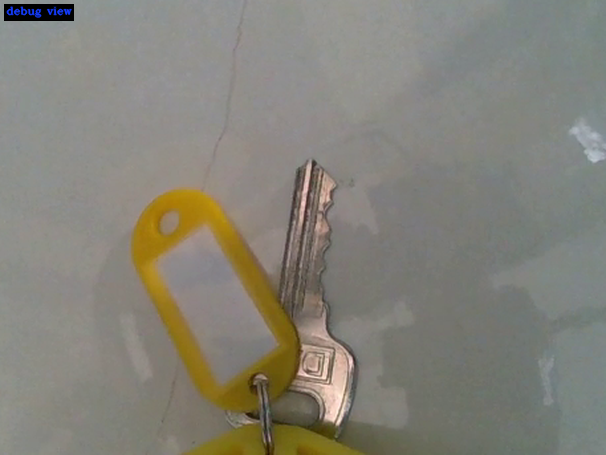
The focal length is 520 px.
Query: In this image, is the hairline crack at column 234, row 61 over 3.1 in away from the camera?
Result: yes
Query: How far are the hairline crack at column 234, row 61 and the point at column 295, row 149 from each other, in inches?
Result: Just about 1.0 in.
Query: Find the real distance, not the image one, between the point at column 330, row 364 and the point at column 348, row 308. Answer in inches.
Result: They're about 0.4 in apart.
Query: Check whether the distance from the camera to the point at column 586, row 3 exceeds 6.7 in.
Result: no
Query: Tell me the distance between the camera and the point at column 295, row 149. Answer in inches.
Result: 4.1 in.
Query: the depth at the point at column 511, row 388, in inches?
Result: Maybe 3.4 in.
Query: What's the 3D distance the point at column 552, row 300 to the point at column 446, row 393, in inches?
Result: That's roughly 0.9 in.
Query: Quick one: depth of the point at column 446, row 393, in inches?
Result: That's 3.5 in.
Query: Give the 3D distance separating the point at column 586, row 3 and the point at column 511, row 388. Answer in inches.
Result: roughly 2.7 in
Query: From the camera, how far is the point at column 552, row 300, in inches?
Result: The point at column 552, row 300 sits about 3.4 in away.
